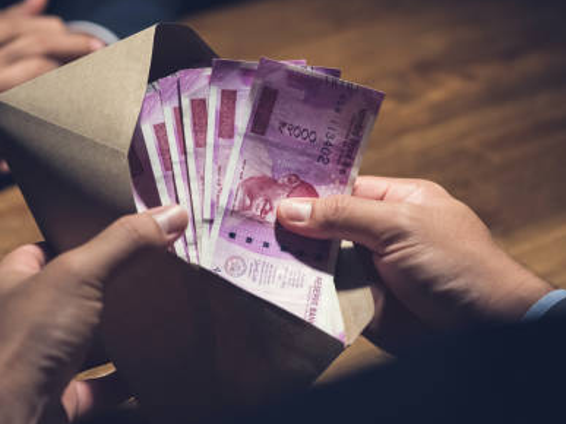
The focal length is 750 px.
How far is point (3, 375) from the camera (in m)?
0.296
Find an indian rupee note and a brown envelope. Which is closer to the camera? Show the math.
Indian rupee note: pixel (284, 167), depth ≈ 39.4 cm
Brown envelope: pixel (152, 293), depth ≈ 34.9 cm
Comparison: 34.9 < 39.4
Closer: brown envelope
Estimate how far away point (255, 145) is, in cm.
39.2
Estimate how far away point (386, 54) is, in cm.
64.9
